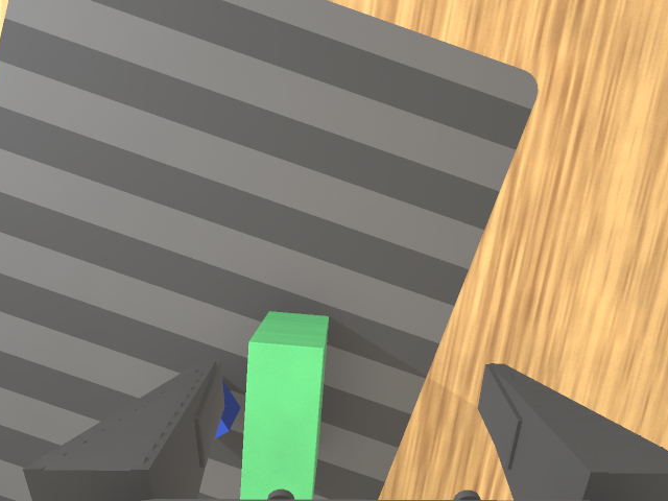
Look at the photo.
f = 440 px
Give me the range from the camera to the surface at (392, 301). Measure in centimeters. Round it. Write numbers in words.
twenty-five centimetres
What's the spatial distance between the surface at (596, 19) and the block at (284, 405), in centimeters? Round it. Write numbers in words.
twenty-five centimetres
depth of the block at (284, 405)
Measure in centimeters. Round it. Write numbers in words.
twenty centimetres
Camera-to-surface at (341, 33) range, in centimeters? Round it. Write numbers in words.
twenty-three centimetres
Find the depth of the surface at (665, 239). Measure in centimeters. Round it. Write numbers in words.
twenty-four centimetres
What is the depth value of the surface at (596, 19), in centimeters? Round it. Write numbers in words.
twenty-two centimetres
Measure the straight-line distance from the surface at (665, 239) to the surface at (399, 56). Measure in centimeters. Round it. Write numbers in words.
seventeen centimetres
